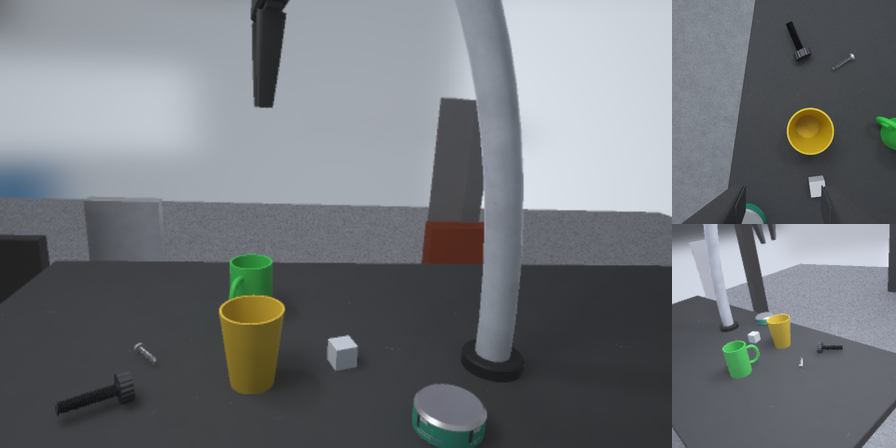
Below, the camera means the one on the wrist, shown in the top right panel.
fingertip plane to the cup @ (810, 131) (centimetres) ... 35.7
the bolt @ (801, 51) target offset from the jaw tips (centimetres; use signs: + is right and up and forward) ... [3.4, 15.2, 33.5]
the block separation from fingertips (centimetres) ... 35.4
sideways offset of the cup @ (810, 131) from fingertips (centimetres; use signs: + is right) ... 5.8
